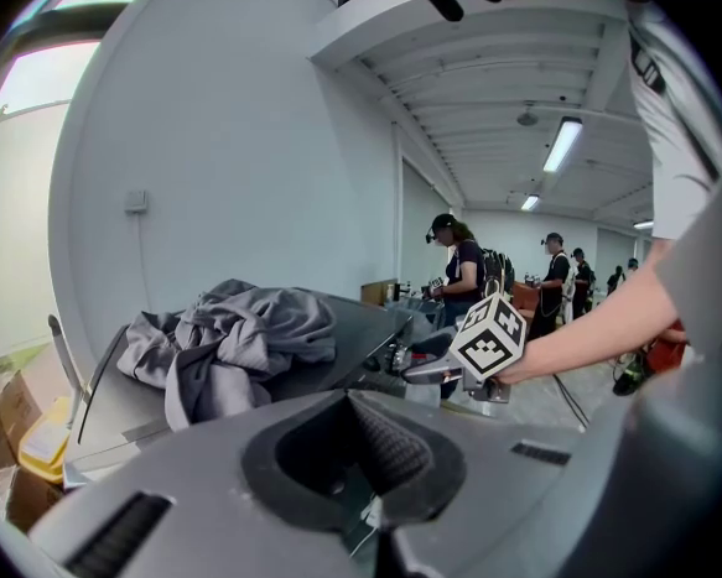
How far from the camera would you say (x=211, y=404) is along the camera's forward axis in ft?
0.398

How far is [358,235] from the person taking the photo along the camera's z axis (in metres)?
1.384

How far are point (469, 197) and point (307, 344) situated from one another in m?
5.248

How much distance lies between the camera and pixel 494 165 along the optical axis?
2380 mm

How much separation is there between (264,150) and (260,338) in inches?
38.44

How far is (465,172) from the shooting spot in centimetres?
286.8

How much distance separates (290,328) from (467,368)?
24.0cm

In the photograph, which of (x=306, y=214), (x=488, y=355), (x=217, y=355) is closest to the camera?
(x=217, y=355)

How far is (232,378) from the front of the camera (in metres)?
0.146

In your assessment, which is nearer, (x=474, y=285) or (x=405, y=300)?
(x=474, y=285)

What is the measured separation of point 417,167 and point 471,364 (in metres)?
2.857

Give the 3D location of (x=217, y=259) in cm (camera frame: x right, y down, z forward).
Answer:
(-59.7, -13.2, 65.4)

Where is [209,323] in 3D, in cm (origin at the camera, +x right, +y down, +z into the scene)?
(-21.2, 4.7, 21.3)

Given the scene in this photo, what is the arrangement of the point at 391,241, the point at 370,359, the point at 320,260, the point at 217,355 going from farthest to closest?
1. the point at 391,241
2. the point at 320,260
3. the point at 370,359
4. the point at 217,355

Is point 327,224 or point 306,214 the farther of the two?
point 327,224

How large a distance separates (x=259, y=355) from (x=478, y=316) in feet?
0.859

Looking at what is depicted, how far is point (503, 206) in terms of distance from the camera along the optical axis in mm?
3557

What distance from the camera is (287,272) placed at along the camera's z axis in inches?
37.48

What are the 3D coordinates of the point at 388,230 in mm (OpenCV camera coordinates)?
(260, -551, 1732)

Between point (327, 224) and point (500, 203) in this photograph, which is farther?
point (500, 203)

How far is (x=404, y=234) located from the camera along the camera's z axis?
7.454 ft

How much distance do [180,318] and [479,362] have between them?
52.5 cm

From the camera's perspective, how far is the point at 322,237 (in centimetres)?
111.1
